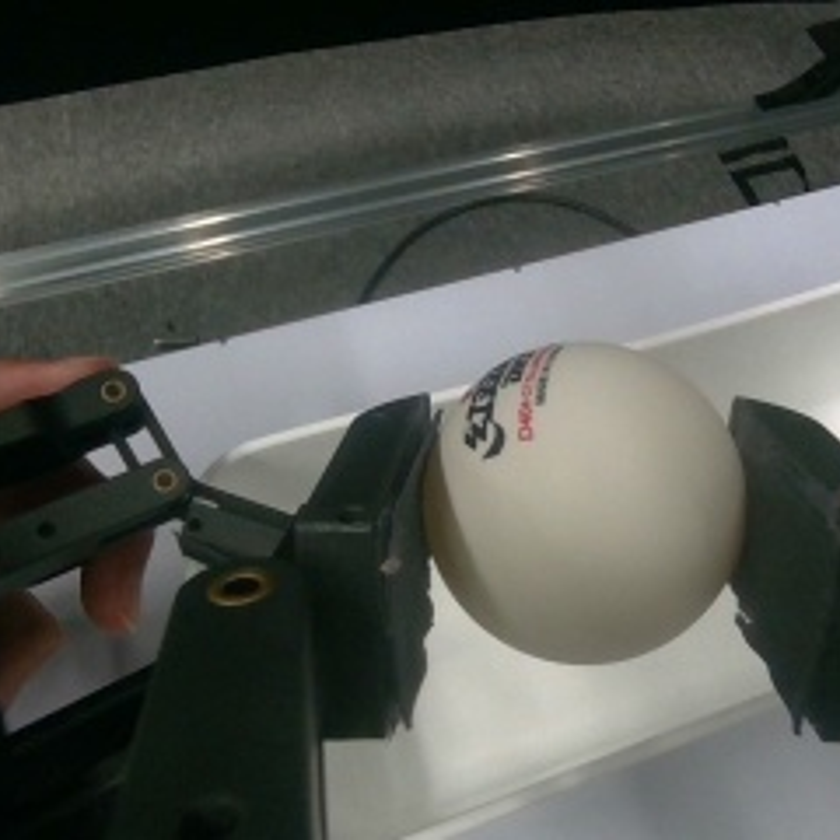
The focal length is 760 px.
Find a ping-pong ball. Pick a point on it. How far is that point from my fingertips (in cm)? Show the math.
Where the fingertips would meet: pixel (562, 463), depth ≈ 11.2 cm
Ping-pong ball: pixel (582, 484), depth ≈ 8.2 cm
Ahead = object depth - fingertip depth = 8.2 - 11.2 = -3.0 cm
Right of the fingertips ≈ 0.0 cm
Down from the fingertips ≈ 0.1 cm
Straight-line distance = √(ahead² + right² + down²) = √((-3.0)² + 0.0² + 0.1²) = 3.0 cm
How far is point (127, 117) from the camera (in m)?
1.277
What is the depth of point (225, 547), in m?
0.157
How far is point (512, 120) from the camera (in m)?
1.268
